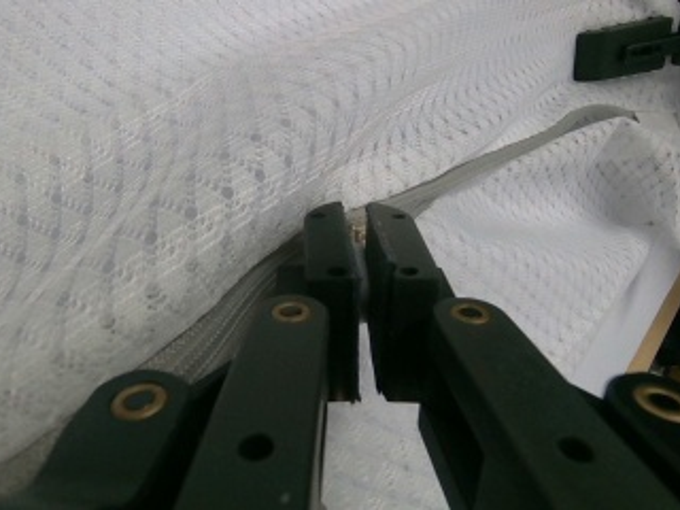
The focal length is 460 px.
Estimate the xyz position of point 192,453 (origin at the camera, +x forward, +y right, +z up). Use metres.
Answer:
(0.060, -0.020, -0.026)

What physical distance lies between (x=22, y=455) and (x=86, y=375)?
1.6cm

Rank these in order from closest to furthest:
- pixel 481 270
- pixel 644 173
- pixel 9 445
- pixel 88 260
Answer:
pixel 9 445 < pixel 88 260 < pixel 481 270 < pixel 644 173

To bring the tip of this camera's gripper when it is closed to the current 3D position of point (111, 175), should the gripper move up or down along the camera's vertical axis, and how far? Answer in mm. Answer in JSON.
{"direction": "up", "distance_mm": 22}

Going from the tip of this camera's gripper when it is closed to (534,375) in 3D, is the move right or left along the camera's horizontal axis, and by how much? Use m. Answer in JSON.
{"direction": "right", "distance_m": 0.020}

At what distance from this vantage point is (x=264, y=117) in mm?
133

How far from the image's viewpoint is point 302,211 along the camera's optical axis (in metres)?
0.131

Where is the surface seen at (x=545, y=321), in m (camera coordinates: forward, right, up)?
(0.188, 0.082, -0.027)

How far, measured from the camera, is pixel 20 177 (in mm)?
99

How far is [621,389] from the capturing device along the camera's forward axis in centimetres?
6.3

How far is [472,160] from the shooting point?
7.23 inches

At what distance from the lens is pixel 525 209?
0.197 metres

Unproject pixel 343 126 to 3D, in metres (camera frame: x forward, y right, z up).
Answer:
(0.149, 0.001, 0.042)

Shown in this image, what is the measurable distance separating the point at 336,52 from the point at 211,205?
0.253 feet

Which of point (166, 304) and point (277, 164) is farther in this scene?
point (277, 164)

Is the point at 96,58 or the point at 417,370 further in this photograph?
the point at 96,58

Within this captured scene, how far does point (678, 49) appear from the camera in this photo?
0.231 meters

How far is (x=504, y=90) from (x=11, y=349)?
8.00 inches

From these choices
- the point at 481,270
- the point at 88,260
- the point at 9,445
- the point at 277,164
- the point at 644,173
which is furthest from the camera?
the point at 644,173

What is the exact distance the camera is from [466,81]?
19.5cm

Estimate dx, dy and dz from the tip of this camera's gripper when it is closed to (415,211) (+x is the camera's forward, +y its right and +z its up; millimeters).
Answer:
(47, 20, 17)

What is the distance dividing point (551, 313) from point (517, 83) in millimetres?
104

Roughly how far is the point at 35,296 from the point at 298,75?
0.100m

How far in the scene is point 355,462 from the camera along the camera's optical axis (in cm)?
12.1

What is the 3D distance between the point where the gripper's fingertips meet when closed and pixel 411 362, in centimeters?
3.2

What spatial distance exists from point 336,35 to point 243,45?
3.8cm

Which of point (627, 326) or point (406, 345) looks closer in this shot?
point (406, 345)
